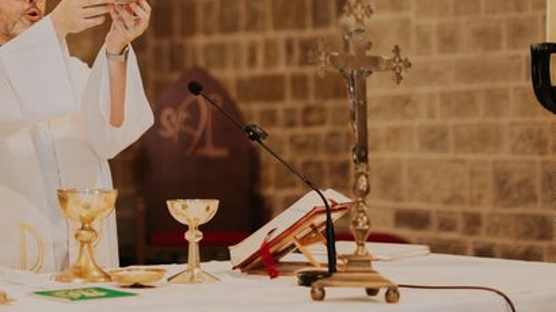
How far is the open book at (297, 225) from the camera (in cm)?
315.3
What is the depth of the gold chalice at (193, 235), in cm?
302.7
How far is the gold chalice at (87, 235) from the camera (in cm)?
299.6
